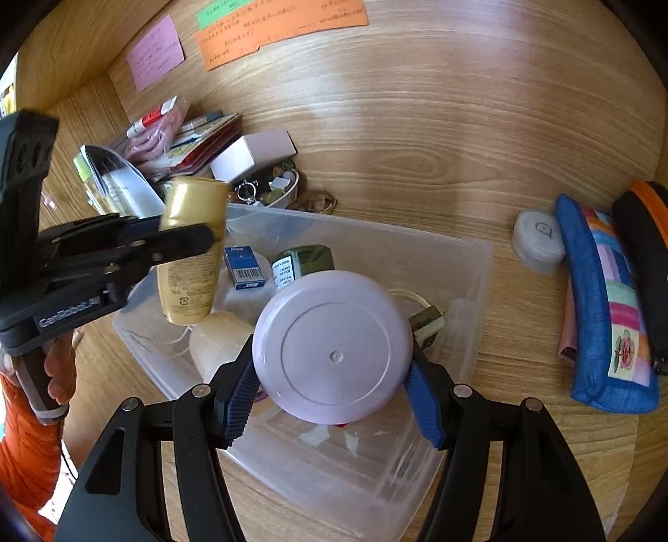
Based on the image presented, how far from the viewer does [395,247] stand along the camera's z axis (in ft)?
0.56

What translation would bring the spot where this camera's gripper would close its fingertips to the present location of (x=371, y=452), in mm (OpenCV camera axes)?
(26, 78, 9)

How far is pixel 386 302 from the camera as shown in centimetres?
9.1

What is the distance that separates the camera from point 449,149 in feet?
0.68

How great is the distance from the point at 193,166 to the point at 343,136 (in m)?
0.17

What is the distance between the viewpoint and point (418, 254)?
16.3 cm

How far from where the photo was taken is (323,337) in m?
0.09

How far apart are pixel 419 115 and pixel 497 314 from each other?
19.2 centimetres

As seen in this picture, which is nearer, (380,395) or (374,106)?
(380,395)

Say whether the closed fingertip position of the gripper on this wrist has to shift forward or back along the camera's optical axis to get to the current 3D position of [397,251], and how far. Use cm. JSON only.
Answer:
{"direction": "forward", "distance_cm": 4.1}

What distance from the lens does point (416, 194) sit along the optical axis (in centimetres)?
26.3

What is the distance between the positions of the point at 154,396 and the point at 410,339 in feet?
0.81

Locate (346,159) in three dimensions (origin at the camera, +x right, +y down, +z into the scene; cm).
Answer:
(1.9, -13.2, 26.6)

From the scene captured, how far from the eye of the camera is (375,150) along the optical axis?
0.805 feet

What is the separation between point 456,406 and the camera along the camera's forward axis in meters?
0.07

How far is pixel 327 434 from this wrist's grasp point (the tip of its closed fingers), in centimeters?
7.5

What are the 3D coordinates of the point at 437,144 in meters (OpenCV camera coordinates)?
(0.104, -0.129, 0.211)

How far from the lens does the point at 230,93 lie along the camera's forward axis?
242 millimetres

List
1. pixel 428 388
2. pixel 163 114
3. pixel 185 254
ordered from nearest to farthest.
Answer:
pixel 428 388
pixel 185 254
pixel 163 114

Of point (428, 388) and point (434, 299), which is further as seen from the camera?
point (434, 299)

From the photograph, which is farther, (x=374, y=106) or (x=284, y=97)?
(x=284, y=97)

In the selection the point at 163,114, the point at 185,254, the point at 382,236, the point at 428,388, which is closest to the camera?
the point at 428,388

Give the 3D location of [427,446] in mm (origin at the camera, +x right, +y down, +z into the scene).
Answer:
(63, 109, 132)

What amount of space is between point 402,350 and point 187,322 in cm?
14.9

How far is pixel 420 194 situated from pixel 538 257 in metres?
0.14

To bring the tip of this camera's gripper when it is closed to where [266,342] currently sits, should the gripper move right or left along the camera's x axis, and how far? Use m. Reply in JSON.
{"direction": "left", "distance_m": 0.023}

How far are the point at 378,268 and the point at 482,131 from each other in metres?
0.16
